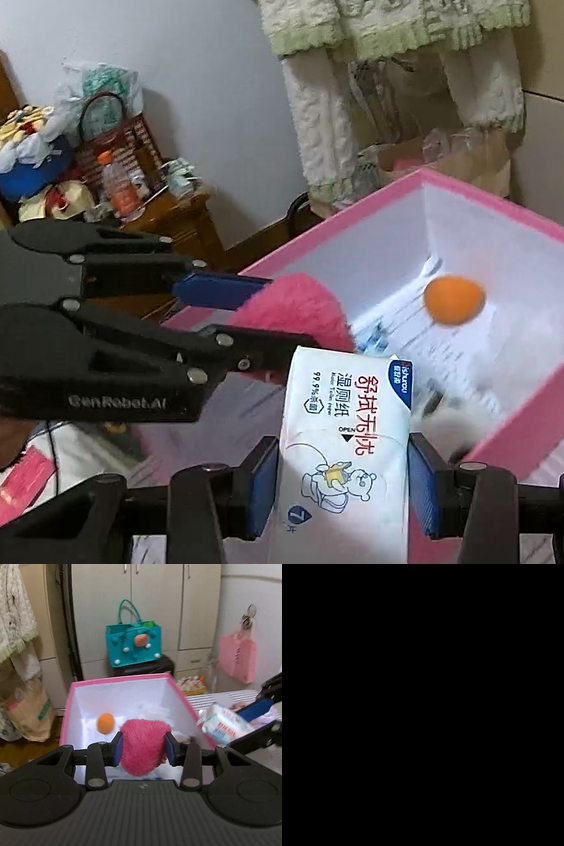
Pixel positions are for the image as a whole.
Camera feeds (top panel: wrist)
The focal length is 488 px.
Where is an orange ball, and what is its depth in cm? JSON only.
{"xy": [455, 300], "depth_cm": 37.6}
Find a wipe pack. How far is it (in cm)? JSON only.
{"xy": [342, 460], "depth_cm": 14.4}
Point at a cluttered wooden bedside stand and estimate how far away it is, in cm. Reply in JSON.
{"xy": [153, 212], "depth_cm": 99.0}
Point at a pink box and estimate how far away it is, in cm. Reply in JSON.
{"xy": [544, 421], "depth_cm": 24.8}
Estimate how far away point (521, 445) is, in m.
0.240
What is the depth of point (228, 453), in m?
0.344
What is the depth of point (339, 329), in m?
0.218
